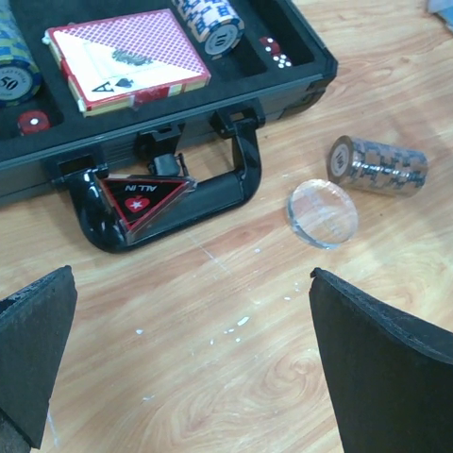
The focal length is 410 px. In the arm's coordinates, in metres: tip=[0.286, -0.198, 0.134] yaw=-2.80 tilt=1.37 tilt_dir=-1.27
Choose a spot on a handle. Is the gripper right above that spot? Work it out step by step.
Handle: at (205, 200)
Going straight down, the gripper lands at: (153, 345)
Gap right in the image ~ 0.028 m
Gap up in the image ~ 0.094 m
Image right, in the arm's axes = (cos(yaw), sin(yaw)) = (cos(-2.80), sin(-2.80)) = (-0.942, -0.335)
Image up, in the arm's axes = (-sin(yaw), cos(yaw)) = (0.335, -0.942)
Move = gap right * image right + gap up * image up = 0.028 * (-0.942, -0.335) + 0.094 * (0.335, -0.942) = (0.005, -0.098) m
Goal = tip + move = (0.286, -0.198) + (0.005, -0.098) = (0.291, -0.296) m
Length of the move = sqrt(0.005**2 + (-0.098)**2) = 0.098 m
Lined up (within 0.02 m)? 0.098 >= 0.02, so no
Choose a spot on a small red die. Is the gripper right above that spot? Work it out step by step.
Small red die: at (33, 121)
Going straight down, the gripper lands at: (153, 345)
Gap right in the image ~ -0.085 m
Gap up in the image ~ 0.118 m
Image right, in the arm's axes = (cos(yaw), sin(yaw)) = (cos(-2.80), sin(-2.80)) = (-0.942, -0.335)
Image up, in the arm's axes = (-sin(yaw), cos(yaw)) = (0.335, -0.942)
Move = gap right * image right + gap up * image up = -0.085 * (-0.942, -0.335) + 0.118 * (0.335, -0.942) = (0.120, -0.083) m
Goal = tip + move = (0.286, -0.198) + (0.120, -0.083) = (0.406, -0.281) m
Length of the move = sqrt(0.120**2 + (-0.083)**2) = 0.146 m
Lined up (within 0.02 m)? 0.146 >= 0.02, so no
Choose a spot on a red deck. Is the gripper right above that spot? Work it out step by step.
Red deck: at (127, 58)
Going straight down, the gripper lands at: (153, 345)
Gap right in the image ~ -0.033 m
Gap up in the image ~ 0.169 m
Image right, in the arm's axes = (cos(yaw), sin(yaw)) = (cos(-2.80), sin(-2.80)) = (-0.942, -0.335)
Image up, in the arm's axes = (-sin(yaw), cos(yaw)) = (0.335, -0.942)
Move = gap right * image right + gap up * image up = -0.033 * (-0.942, -0.335) + 0.169 * (0.335, -0.942) = (0.088, -0.148) m
Goal = tip + move = (0.286, -0.198) + (0.088, -0.148) = (0.374, -0.346) m
Length of the move = sqrt(0.088**2 + (-0.148)**2) = 0.172 m
Lined up (within 0.02 m)? 0.172 >= 0.02, so no
